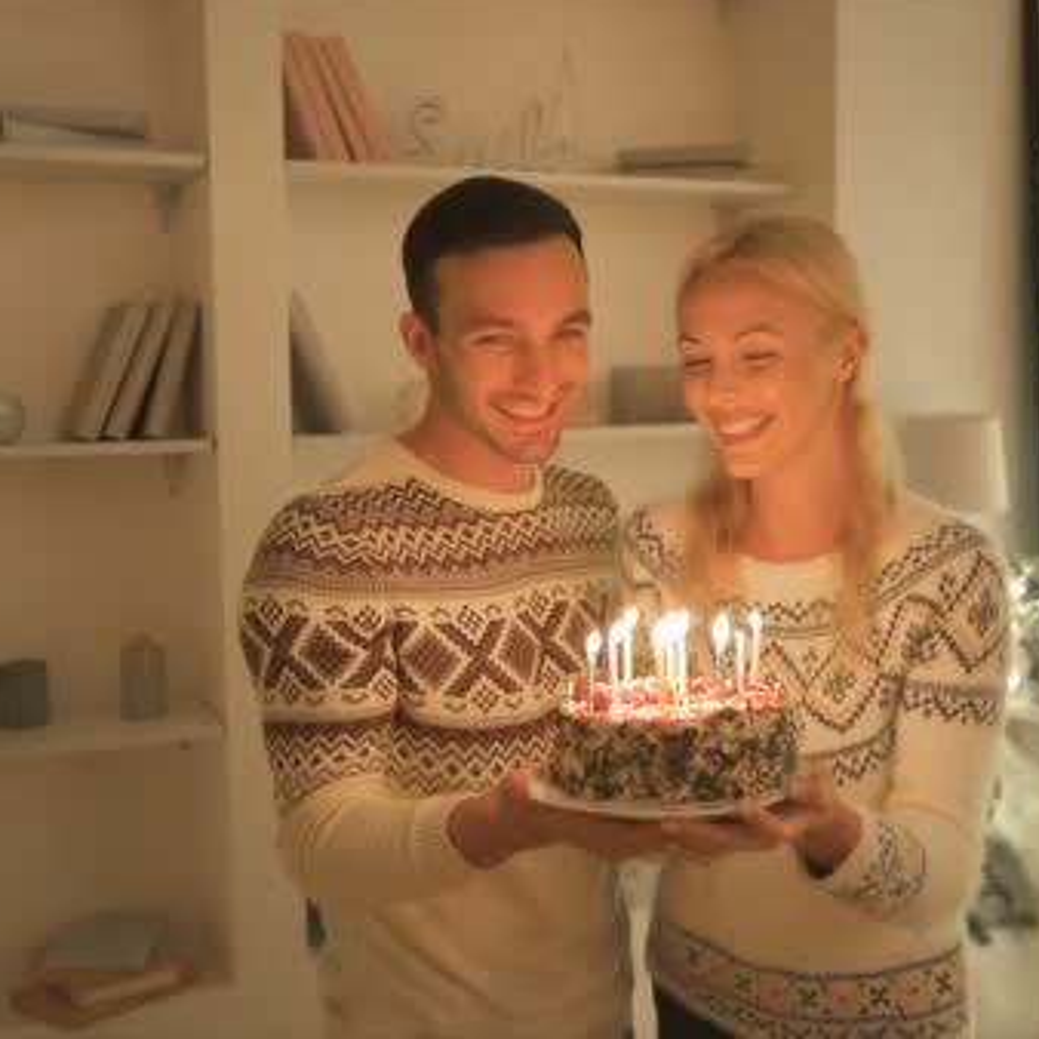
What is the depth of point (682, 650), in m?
1.275
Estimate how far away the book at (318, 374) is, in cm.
249.8
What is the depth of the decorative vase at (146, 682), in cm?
243.9
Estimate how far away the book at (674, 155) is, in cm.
290.6
